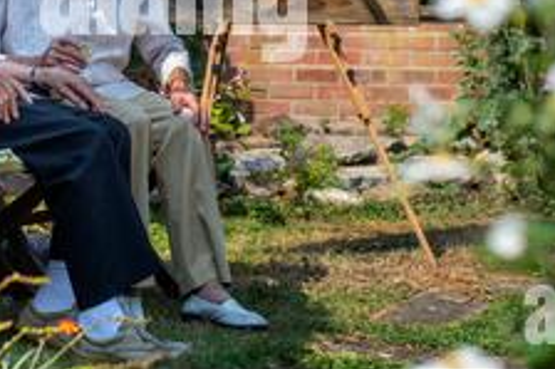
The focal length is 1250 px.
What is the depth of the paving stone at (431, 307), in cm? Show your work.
Endpoints: (382, 311), (482, 309)
Real span ≈ 28.7 cm
Span in the image = √((482 - 382)² + (311 - 309)²) = 100 px
Distance = focal length · real span / span in the image = 1250 · 28.7 / 100 = 358.8 cm
